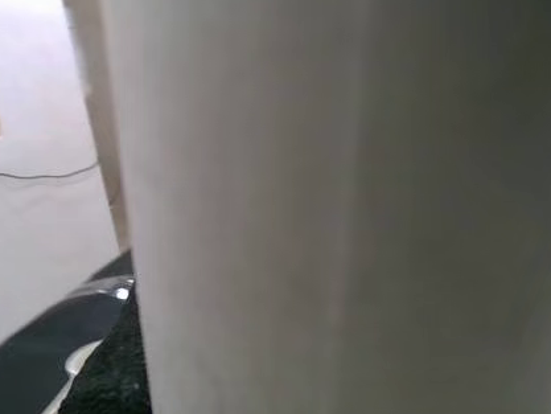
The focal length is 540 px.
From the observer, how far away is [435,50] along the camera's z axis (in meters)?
0.042

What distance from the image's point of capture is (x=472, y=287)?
0.049m

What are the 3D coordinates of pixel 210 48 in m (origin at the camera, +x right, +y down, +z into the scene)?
(-0.006, -0.014, 0.046)

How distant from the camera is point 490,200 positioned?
46mm

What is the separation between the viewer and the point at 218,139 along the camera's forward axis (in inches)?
1.88

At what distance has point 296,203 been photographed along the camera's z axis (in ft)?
0.156

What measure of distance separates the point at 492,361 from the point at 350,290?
0.016 m

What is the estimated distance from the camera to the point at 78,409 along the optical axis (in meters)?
0.066

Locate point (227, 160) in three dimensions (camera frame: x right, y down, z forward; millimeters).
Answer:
(-4, -4, 48)

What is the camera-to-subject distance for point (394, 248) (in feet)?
0.156

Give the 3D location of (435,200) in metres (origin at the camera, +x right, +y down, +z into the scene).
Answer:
(0.014, -0.001, 0.046)

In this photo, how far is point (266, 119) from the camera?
46mm

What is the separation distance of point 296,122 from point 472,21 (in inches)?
0.61

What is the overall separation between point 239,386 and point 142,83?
33 millimetres

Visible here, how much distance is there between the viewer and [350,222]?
0.155 ft

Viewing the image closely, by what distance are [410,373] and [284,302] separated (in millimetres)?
14
